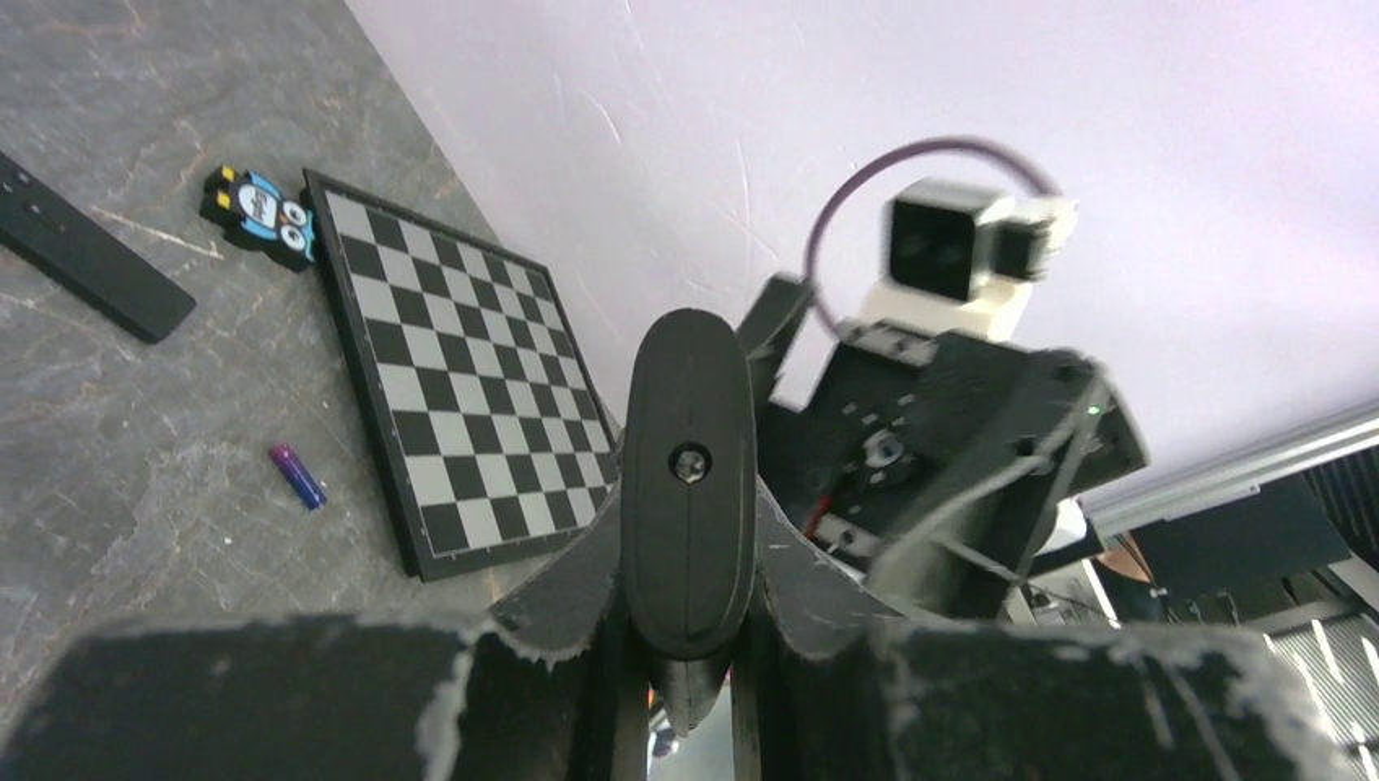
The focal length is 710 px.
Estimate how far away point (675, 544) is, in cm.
7.5
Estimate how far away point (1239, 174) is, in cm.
66.8
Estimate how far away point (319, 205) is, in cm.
50.8
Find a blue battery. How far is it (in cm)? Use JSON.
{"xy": [298, 477], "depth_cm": 41.4}
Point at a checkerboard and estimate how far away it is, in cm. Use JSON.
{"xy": [472, 391], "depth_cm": 57.4}
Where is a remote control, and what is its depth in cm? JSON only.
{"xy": [101, 254], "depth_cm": 36.2}
